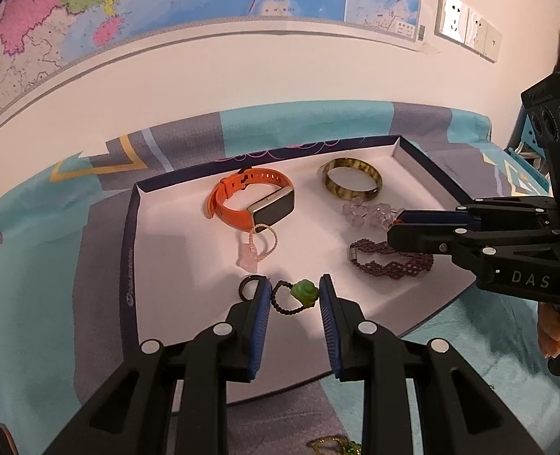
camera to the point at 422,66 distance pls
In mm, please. The point at 422,66 sits about 280 millimeters away.
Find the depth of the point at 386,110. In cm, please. I'd estimate 30.8 centimeters.
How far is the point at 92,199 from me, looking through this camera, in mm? Approximately 225 millimeters.
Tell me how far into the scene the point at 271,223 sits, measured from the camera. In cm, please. The point at 271,223 sits about 19.4 centimeters away.
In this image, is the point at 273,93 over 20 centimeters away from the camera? Yes
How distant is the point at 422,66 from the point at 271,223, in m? About 0.363 meters, straight-line.
